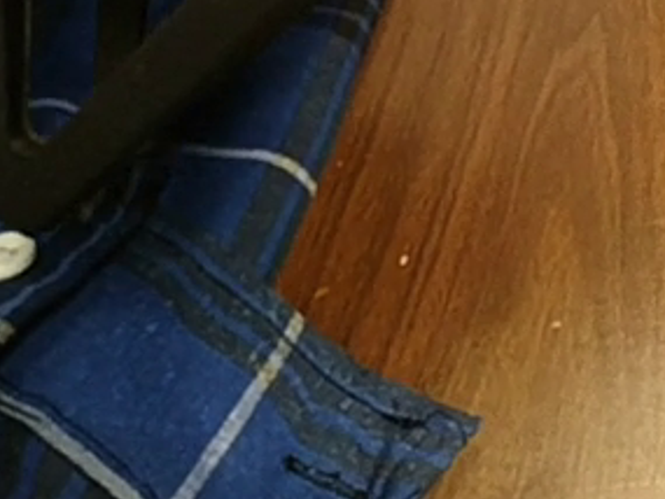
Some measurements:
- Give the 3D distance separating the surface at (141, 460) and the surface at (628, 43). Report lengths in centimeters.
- 16.6 centimeters
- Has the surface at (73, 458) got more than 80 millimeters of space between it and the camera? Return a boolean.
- true
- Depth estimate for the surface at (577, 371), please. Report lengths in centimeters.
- 15.5 centimeters
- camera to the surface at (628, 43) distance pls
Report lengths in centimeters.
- 20.5 centimeters
